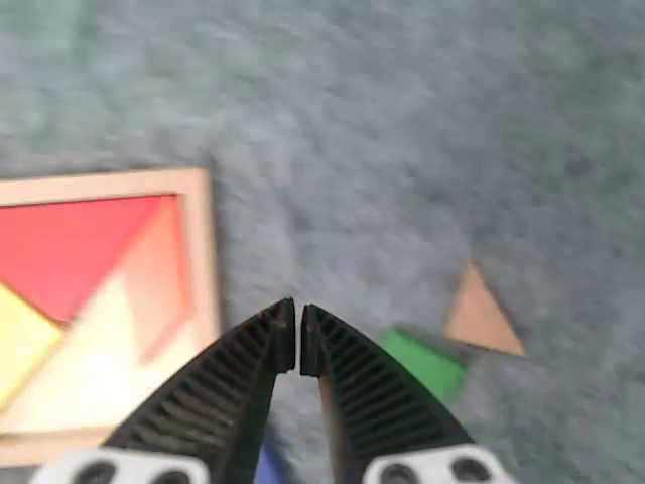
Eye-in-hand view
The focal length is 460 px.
Input: What's the depth to the surface at column 345, row 340? In inches, please.
Output: About 4.3 in
Input: Could you estimate how far the tan triangle near column 479, row 314 is from the camera? In inches, please.
Output: About 7.8 in
Input: How far back from the lens is the surface at column 102, row 217? In inches, please.
Output: About 7.2 in
Input: Which has the lower depth value, the surface at column 312, row 357 or the surface at column 339, row 98?
Output: The surface at column 312, row 357
Input: What depth does the camera see the surface at column 118, row 209 at? In inches, please.
Output: About 7.2 in
Input: Estimate how far the surface at column 462, row 35 lies from the surface at column 118, row 209 in the physical scene. In inches, please.
Output: About 6.2 in
Input: does the surface at column 266, row 226 exceed 3 in in distance from the camera
Yes or no?
Output: Yes
